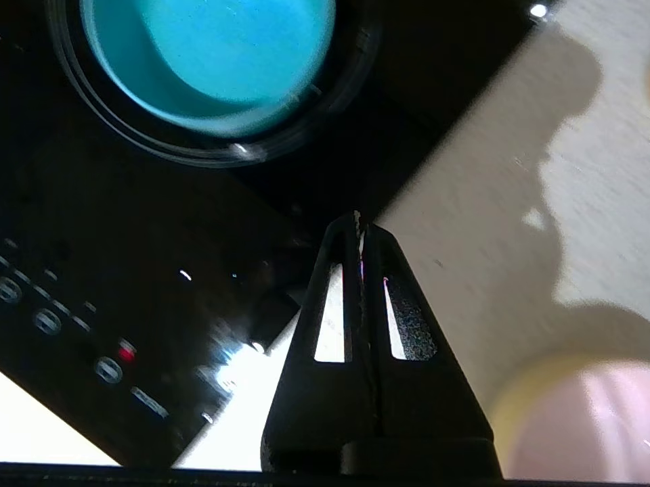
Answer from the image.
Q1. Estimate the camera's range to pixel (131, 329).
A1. 26.2 cm

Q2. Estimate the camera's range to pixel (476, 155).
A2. 26.8 cm

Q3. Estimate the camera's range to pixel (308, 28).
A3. 24.6 cm

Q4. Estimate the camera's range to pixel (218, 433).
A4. 27.3 cm

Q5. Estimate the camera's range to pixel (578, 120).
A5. 27.0 cm

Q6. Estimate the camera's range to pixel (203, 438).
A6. 27.3 cm

